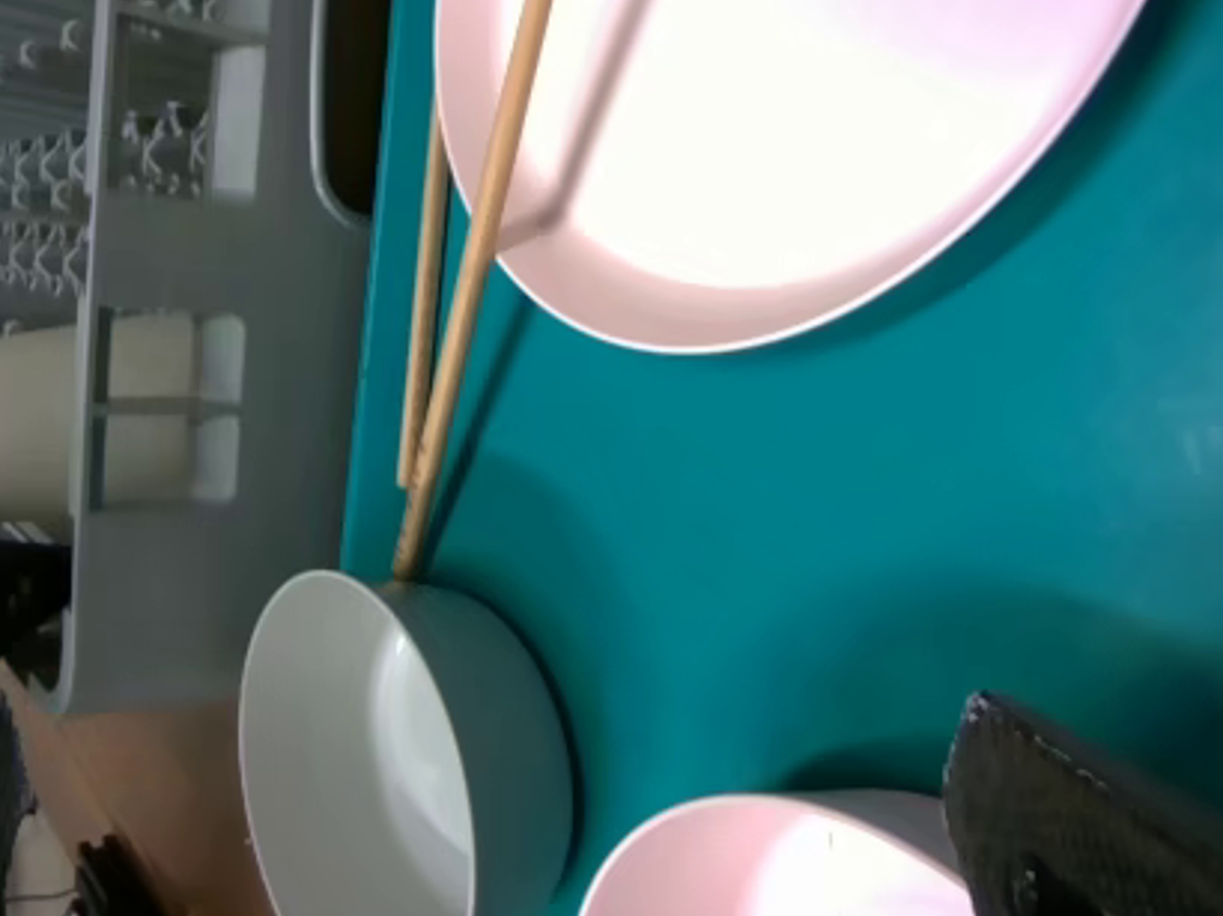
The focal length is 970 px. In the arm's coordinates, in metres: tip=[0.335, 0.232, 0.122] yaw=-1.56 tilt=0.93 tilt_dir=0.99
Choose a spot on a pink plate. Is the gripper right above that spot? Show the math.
Pink plate: at (842, 19)
Going straight down, the gripper lands at: (994, 592)
Offset right in the picture: about -0.027 m
Offset up in the picture: about 0.116 m
Picture right, in the arm's axes = (cos(yaw), sin(yaw)) = (cos(-1.56), sin(-1.56)) = (0.011, -1.000)
Picture up, in the arm's axes = (-sin(yaw), cos(yaw)) = (1.000, 0.011)
Move = offset right * picture right + offset up * picture up = -0.027 * (0.011, -1.000) + 0.116 * (1.000, 0.011) = (0.116, 0.028) m
Goal = tip + move = (0.335, 0.232) + (0.116, 0.028) = (0.451, 0.260) m
Length of the move = sqrt(0.116^2 + 0.028^2) = 0.119 m
Lined up (within 0.02 m)? 0.119 >= 0.02, so no
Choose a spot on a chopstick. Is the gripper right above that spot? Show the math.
Chopstick: at (520, 82)
Going straight down, the gripper lands at: (994, 592)
Offset right in the picture: about -0.094 m
Offset up in the picture: about 0.113 m
Picture right, in the arm's axes = (cos(yaw), sin(yaw)) = (cos(-1.56), sin(-1.56)) = (0.011, -1.000)
Picture up, in the arm's axes = (-sin(yaw), cos(yaw)) = (1.000, 0.011)
Move = offset right * picture right + offset up * picture up = -0.094 * (0.011, -1.000) + 0.113 * (1.000, 0.011) = (0.112, 0.095) m
Goal = tip + move = (0.335, 0.232) + (0.112, 0.095) = (0.447, 0.327) m
Length of the move = sqrt(0.112^2 + 0.095^2) = 0.147 m
Lined up (within 0.02 m)? 0.147 >= 0.02, so no
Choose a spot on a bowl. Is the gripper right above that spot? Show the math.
Bowl: at (401, 729)
Going straight down, the gripper lands at: (994, 592)
Offset right in the picture: about -0.188 m
Offset up in the picture: about -0.070 m
Picture right, in the arm's axes = (cos(yaw), sin(yaw)) = (cos(-1.56), sin(-1.56)) = (0.011, -1.000)
Picture up, in the arm's axes = (-sin(yaw), cos(yaw)) = (1.000, 0.011)
Move = offset right * picture right + offset up * picture up = -0.188 * (0.011, -1.000) + (-0.070) * (1.000, 0.011) = (-0.072, 0.187) m
Goal = tip + move = (0.335, 0.232) + (-0.072, 0.187) = (0.263, 0.419) m
Length of the move = sqrt((-0.072)^2 + 0.187^2) = 0.200 m
Lined up (within 0.02 m)? 0.200 >= 0.02, so no
